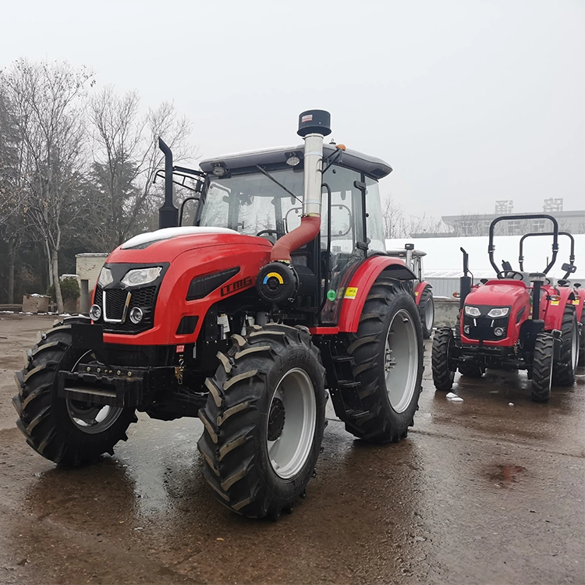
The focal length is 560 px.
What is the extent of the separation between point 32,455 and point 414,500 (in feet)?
9.95

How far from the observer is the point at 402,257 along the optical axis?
14.6 m

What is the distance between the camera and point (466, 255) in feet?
26.6

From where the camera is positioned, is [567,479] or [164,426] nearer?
[567,479]

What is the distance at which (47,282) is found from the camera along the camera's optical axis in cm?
2477

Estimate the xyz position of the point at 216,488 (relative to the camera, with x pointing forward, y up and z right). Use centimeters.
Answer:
(320, -113, -44)

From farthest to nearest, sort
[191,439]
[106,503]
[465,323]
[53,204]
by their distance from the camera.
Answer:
[53,204], [465,323], [191,439], [106,503]

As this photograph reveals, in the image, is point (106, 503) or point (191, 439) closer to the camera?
point (106, 503)

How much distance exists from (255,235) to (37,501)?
2496 mm

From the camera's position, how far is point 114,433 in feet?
14.5

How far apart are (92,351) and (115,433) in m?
0.94

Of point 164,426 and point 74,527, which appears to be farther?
point 164,426

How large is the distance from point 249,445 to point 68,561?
1088 mm

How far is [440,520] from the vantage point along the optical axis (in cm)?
344

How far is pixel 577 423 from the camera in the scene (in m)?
5.82

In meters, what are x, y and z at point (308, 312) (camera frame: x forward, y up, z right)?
(4.48, -0.16, 0.13)

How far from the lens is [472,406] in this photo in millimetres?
6586

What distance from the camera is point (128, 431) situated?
5.31 m

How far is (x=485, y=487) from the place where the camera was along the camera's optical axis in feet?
13.1

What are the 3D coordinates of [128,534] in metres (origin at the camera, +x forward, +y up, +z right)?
(3.17, -1.38, -0.94)

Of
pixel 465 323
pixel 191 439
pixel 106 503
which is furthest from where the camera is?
pixel 465 323

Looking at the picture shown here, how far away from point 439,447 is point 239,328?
7.10 feet

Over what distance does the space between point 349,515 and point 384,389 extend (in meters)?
1.39
